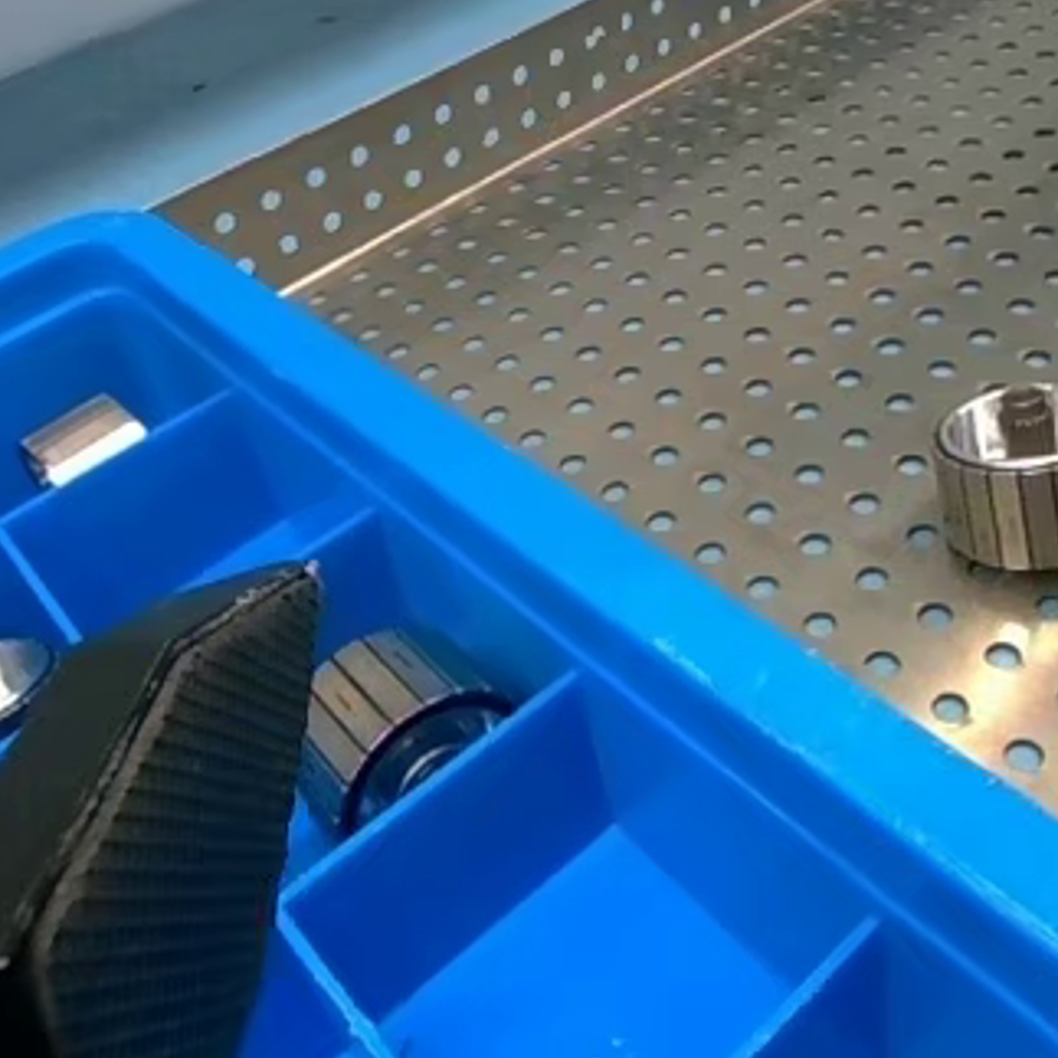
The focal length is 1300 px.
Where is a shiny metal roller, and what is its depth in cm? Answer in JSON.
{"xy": [1033, 460], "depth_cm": 23.0}
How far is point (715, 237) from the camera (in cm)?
35.7
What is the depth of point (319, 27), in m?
0.532
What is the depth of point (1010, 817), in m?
0.136
